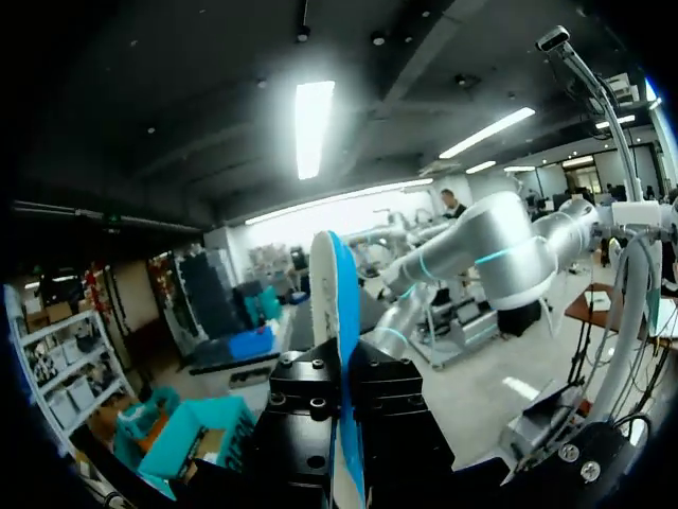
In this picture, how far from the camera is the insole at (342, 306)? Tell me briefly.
I'd say 0.3 feet.
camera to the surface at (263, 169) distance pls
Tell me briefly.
Depth: 11.6 feet.
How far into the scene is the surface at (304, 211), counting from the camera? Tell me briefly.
It's 15.7 feet away.
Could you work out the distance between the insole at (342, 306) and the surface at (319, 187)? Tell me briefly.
About 15.6 feet apart.
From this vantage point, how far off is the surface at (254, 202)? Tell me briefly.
It's 14.7 feet away.
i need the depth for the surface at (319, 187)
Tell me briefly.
The camera is 15.0 feet from the surface at (319, 187).
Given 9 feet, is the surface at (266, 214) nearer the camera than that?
No.
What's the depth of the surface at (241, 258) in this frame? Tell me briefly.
Depth: 15.6 feet.
